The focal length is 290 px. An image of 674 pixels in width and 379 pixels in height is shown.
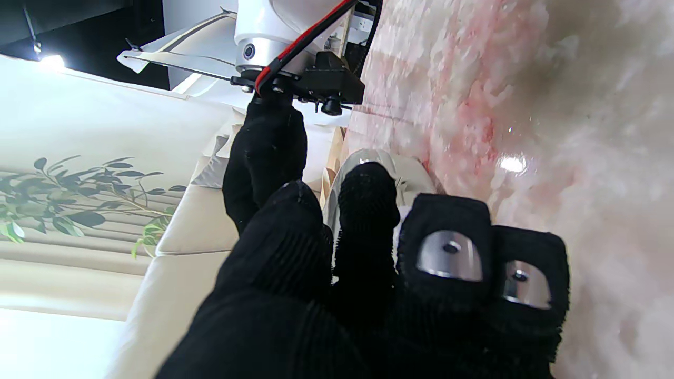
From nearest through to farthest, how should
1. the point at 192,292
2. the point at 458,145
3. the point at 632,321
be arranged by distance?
the point at 632,321 < the point at 458,145 < the point at 192,292

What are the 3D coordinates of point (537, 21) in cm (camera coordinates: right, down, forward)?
(14.1, -12.4, 20.4)

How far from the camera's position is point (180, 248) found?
603 mm

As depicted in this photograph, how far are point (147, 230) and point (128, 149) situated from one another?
324 millimetres

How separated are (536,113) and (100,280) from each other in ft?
2.221

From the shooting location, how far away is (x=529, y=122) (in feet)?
0.650

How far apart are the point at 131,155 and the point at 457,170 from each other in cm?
86.9

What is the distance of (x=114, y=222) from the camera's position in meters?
0.611

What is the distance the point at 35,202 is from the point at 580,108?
35.00 inches

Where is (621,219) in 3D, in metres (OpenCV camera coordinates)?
(0.133, 0.012, 0.135)

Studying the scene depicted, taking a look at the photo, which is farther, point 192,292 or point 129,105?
point 129,105

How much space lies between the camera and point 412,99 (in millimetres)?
401

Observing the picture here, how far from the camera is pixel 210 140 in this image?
960 millimetres

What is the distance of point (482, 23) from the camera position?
269mm

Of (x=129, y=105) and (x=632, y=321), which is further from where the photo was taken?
(x=129, y=105)

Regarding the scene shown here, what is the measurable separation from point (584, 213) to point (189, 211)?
2.385 feet

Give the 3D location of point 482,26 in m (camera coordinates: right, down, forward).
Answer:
(0.132, -0.157, 0.268)

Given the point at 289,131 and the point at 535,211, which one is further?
the point at 289,131

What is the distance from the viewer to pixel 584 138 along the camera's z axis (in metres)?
0.158

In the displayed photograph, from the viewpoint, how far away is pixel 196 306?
0.524 m

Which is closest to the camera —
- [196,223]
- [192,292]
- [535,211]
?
[535,211]

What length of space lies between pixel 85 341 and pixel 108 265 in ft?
0.474

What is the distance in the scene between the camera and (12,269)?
1.583 ft
